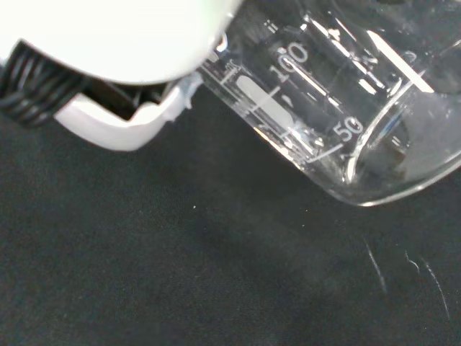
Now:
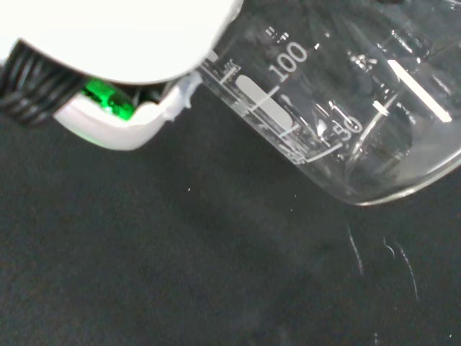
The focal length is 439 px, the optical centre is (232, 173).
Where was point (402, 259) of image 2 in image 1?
[428, 274]
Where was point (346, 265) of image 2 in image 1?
[366, 283]
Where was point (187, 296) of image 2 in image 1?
[196, 320]
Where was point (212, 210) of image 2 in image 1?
[219, 227]
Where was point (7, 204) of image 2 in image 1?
[11, 228]
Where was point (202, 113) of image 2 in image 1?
[205, 129]
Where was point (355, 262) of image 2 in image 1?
[376, 278]
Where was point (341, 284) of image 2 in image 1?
[362, 303]
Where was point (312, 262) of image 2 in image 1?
[329, 280]
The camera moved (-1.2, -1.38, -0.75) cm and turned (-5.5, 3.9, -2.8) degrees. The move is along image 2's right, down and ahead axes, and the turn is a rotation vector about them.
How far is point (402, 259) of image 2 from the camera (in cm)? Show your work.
Same point in image 1: (428, 274)
Lens distortion: small
Without the rotation = (428, 274) rotated by (5.5, -3.9, 2.8) degrees = (386, 237)
Disparity in y = 237 - 259 = -22 px
Pixels from centre = 237 - 173 = 64 px
Depth = (focal length * move down - pixels from centre * move ahead) / disparity = (439 * (-1.38) - 64 * (-0.75)) / (-22) = (-605.82 - (-48)) / (-22) = -557.82 / (-22) = 25.4 cm
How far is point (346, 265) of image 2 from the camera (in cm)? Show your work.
Same point in image 1: (366, 283)
Lens distortion: small
Without the rotation = (366, 283) rotated by (5.5, -3.9, 2.8) degrees = (327, 243)
Disparity in y = 243 - 265 = -22 px
Pixels from centre = 243 - 173 = 70 px
Depth = (focal length * move down - pixels from centre * move ahead) / disparity = (439 * (-1.38) - 70 * (-0.75)) / (-22) = (-605.82 - (-52.5)) / (-22) = -553.32 / (-22) = 25.2 cm
